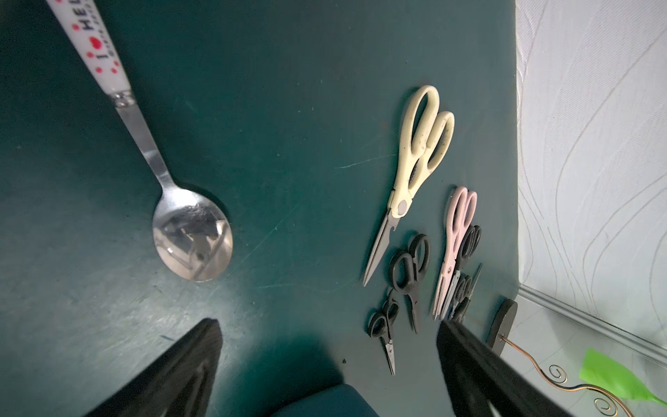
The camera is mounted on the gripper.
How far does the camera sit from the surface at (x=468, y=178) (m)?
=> 0.336
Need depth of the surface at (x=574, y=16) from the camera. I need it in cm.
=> 28.5
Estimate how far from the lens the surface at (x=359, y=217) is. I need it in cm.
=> 21.7
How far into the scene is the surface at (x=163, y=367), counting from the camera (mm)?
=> 69
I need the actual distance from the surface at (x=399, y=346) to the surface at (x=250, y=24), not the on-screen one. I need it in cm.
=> 38.4
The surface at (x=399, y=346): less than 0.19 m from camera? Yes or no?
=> No.
